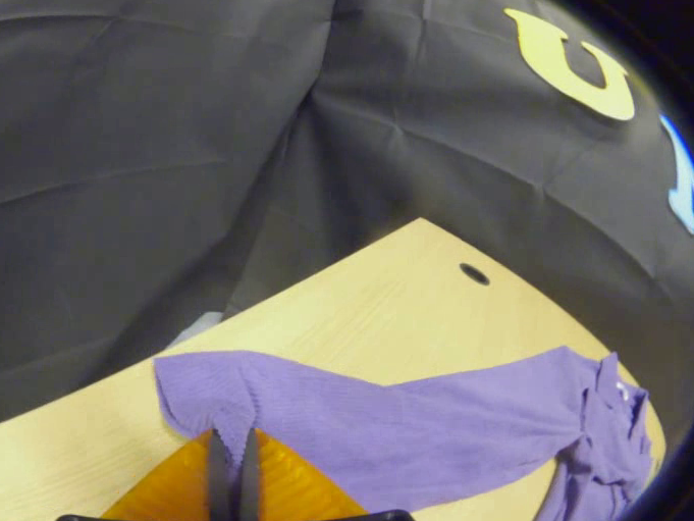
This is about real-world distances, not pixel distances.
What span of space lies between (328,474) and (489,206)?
73.7cm

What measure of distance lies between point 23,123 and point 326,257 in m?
0.90

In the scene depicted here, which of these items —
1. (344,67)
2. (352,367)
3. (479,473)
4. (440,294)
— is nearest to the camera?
(479,473)

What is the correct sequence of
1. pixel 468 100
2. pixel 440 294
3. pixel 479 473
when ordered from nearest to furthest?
pixel 479 473, pixel 440 294, pixel 468 100

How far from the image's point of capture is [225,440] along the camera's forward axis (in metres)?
0.12

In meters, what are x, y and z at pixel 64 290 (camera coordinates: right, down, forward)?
(-0.576, 0.056, 0.486)

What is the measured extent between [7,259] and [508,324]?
0.84 m

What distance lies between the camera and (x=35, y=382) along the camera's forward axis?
46.2 cm

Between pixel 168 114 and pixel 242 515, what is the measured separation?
28.56 inches

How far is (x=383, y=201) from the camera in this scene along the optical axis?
0.89 meters

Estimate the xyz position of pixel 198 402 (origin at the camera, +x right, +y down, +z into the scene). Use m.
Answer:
(-0.078, 0.089, 0.150)

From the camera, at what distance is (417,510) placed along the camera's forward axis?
129 mm

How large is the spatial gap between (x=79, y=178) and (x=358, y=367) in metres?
0.59

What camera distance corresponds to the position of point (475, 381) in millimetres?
252

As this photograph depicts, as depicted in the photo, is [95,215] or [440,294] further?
[95,215]

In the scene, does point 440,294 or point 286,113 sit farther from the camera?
point 286,113

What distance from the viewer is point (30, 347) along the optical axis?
432mm

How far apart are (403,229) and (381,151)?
362 mm

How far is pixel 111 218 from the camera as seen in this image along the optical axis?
1.758 feet

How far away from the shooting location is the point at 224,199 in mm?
828

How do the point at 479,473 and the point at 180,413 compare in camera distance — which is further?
the point at 479,473

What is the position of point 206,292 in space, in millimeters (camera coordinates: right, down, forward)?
(-446, 112, 964)

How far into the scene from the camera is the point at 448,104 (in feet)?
2.33
